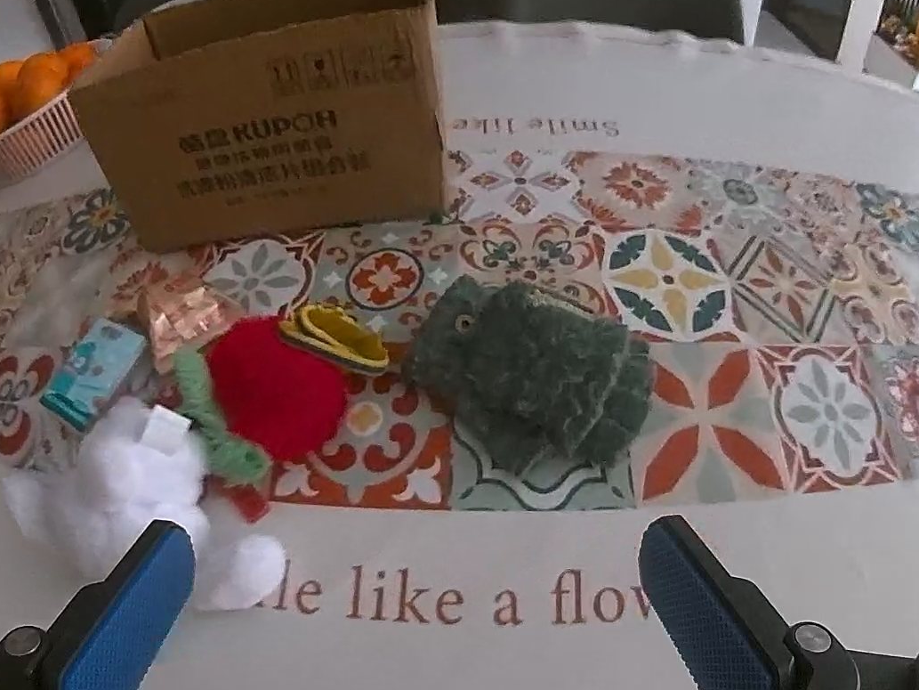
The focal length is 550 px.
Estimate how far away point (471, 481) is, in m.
0.267
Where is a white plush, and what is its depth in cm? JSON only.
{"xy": [137, 473], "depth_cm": 21.0}
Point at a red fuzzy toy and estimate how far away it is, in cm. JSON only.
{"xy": [280, 396], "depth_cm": 25.4}
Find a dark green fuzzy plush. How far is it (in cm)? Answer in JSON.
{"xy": [537, 376], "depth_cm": 26.3}
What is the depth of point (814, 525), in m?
0.225
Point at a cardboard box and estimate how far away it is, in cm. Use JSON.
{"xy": [270, 107], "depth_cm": 29.2}
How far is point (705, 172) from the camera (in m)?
0.386
